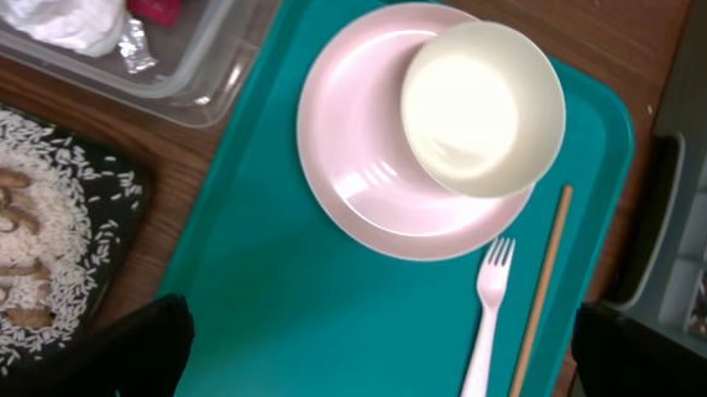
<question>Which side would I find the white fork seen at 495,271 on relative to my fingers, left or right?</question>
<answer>Hmm, right.</answer>
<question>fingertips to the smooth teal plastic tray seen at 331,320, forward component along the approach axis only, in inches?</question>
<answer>Around 5.9 inches forward.</answer>
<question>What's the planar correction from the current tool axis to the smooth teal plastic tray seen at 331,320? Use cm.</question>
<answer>Move 3.8 centimeters left and 15.5 centimeters down.</answer>
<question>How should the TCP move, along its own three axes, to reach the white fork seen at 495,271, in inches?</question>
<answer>Move 3.4 inches right, 5.3 inches down and 7.1 inches forward.</answer>
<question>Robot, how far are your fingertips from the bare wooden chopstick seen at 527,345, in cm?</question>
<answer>Something like 27.5 centimeters.</answer>
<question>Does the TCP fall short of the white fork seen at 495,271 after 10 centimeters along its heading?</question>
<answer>yes</answer>
